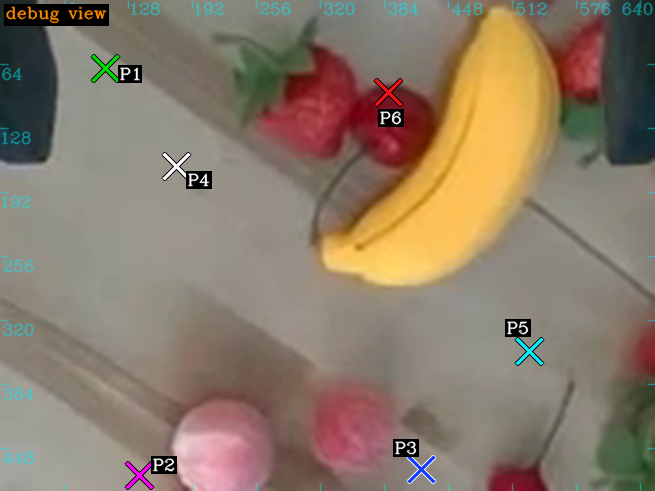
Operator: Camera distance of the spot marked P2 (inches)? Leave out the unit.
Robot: 14.5
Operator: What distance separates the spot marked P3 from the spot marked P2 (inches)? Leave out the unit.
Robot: 3.8
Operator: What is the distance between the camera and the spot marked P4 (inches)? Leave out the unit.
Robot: 13.8
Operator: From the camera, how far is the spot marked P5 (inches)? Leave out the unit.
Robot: 14.7
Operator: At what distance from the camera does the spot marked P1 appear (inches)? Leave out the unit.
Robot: 13.6
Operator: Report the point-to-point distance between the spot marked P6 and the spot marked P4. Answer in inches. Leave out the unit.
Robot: 2.8
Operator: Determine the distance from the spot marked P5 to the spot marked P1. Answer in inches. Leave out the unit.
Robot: 6.6
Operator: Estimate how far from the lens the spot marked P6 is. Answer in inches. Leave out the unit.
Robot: 13.4
